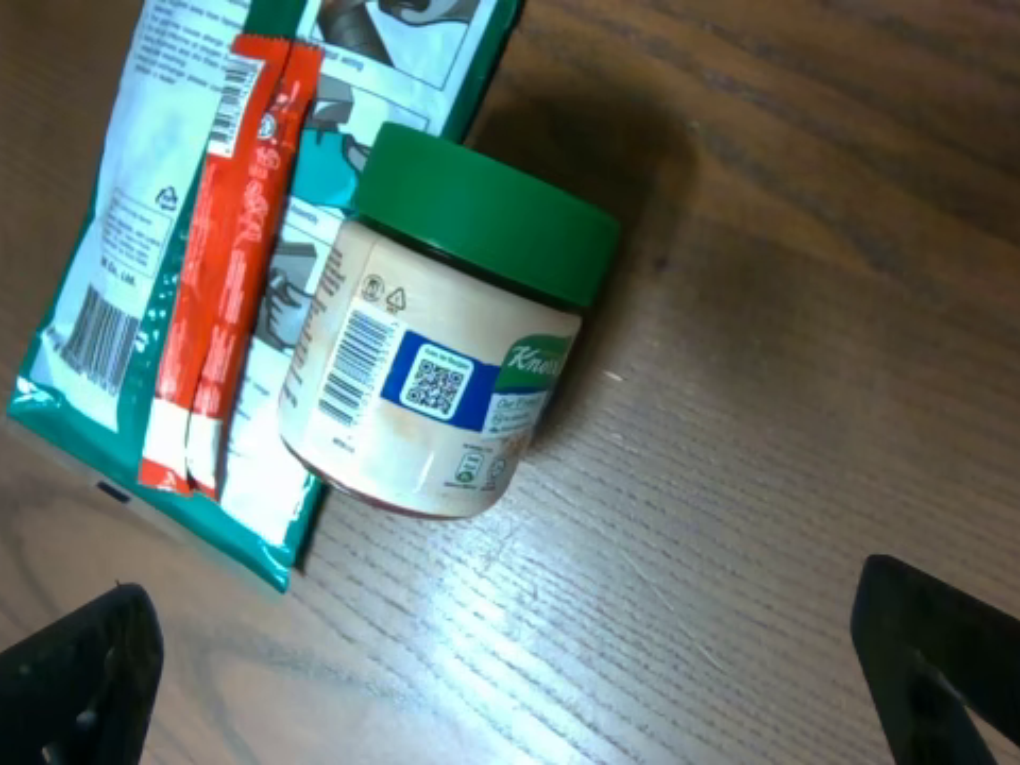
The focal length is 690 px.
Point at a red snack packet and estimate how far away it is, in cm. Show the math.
Pixel: (279, 130)
Edges: (197, 485), (302, 45)
Apparent size = √((302 - 197)² + (485 - 45)²) = 452 px
Physical size ≈ 14.8 cm
Distance from the camera = focal length × physical size / apparent size = 690 × 14.8 / 452 = 22.6 cm
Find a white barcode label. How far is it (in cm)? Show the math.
Pixel: (243, 66)
Edges: (219, 155), (245, 57)
Apparent size = √((245 - 219)² + (155 - 57)²) = 101 px
Physical size ≈ 3.2 cm
Distance from the camera = focal length × physical size / apparent size = 690 × 3.2 / 101 = 21.9 cm
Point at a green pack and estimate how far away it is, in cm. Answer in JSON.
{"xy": [413, 49], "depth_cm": 20.4}
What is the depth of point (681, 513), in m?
0.199
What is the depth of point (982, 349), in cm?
17.1
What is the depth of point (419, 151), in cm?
15.4
